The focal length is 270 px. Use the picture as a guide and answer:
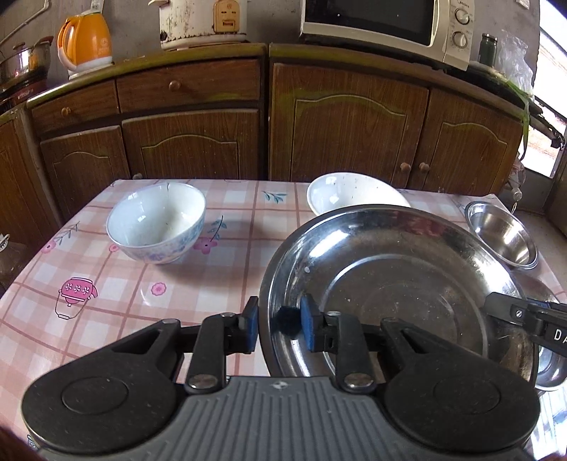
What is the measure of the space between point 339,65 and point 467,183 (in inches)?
19.78

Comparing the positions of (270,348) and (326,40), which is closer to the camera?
(270,348)

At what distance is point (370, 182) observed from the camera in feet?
1.302

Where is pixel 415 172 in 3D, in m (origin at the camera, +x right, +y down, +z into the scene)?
(0.357, -0.187, 0.627)

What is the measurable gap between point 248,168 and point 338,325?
60.6 centimetres

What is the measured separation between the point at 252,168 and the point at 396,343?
2.048 feet

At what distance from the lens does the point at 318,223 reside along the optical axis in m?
0.201

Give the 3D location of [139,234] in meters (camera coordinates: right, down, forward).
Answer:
(-0.187, -0.010, 0.313)

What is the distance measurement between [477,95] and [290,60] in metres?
0.475

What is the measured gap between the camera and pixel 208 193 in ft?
1.443

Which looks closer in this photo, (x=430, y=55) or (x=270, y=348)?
(x=270, y=348)

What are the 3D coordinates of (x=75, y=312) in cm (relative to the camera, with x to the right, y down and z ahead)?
(-25.5, 8.7, 24.4)

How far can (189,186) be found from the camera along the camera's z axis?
332mm

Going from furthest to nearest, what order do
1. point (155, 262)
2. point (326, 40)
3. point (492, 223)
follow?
point (326, 40) > point (492, 223) > point (155, 262)

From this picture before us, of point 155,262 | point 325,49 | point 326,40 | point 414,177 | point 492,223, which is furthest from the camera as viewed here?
point 414,177

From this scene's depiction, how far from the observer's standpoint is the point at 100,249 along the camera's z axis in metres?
0.326

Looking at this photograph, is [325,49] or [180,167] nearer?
[325,49]

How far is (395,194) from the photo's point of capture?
14.59 inches

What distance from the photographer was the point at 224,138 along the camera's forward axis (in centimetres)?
59.7

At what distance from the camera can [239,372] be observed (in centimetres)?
22.6

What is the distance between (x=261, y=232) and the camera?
1.217ft

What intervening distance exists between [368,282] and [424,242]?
7.0 centimetres

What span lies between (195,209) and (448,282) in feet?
0.962
